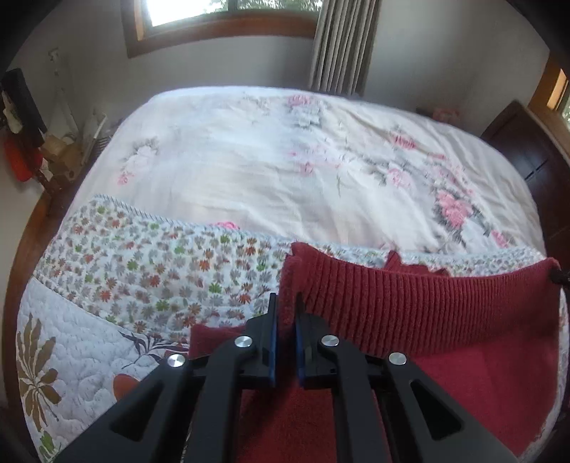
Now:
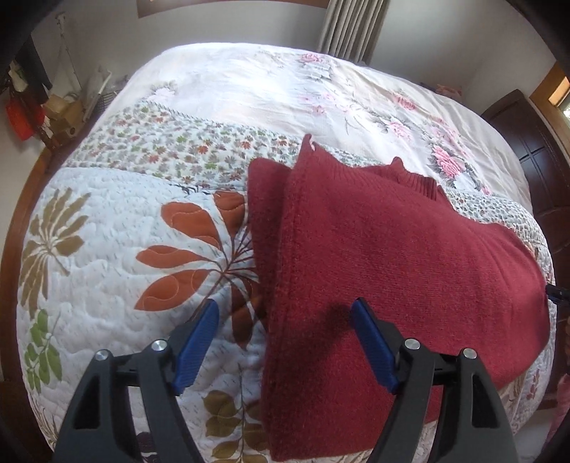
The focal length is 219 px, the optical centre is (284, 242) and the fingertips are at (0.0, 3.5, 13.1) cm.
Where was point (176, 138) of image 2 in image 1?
[126, 264]
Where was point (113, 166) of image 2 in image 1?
[72, 299]
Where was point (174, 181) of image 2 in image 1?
[127, 329]
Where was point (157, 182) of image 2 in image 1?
[110, 332]
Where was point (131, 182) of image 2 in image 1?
[87, 331]
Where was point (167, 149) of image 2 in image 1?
[118, 280]
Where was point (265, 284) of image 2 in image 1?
out of view
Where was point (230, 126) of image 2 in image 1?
[188, 234]
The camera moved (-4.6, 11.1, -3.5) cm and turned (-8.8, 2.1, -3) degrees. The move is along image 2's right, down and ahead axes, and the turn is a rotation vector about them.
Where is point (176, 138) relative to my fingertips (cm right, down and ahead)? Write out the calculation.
Match in image 1: (126, 264)
Lens distortion: too large to triangulate
Depth ≈ 22.1 cm
Right of the camera ≈ -13.2 cm
Down from the camera ≈ -12.6 cm
From the fingertips = (right, down, depth) - fingertips = (-13.2, -12.6, 22.1) - (0.0, 3.5, 13.1) = (-13.2, -16.1, 9.0) cm
Between the fingers? no
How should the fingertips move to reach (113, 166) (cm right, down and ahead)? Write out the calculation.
Match in image 1: (72, 299)
Lens distortion: too large to triangulate
Depth ≈ 17.6 cm
Right of the camera ≈ -18.9 cm
Down from the camera ≈ -8.3 cm
From the fingertips = (right, down, depth) - fingertips = (-18.9, -8.3, 17.6) - (0.0, 3.5, 13.1) = (-18.9, -11.8, 4.5) cm
Between the fingers? no
